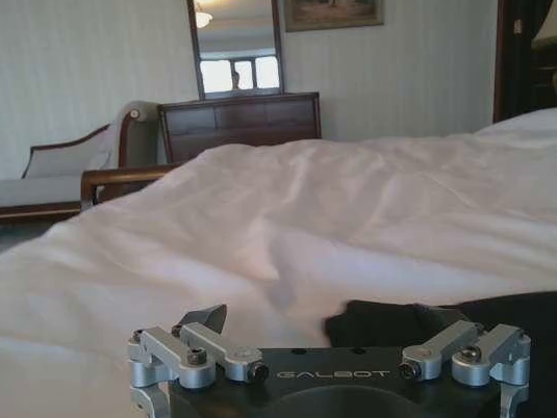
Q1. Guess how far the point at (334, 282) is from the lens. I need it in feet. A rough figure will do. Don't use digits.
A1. one foot

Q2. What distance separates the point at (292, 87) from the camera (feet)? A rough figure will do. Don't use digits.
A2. eleven feet

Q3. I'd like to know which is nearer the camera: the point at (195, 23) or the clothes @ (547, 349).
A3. the clothes @ (547, 349)

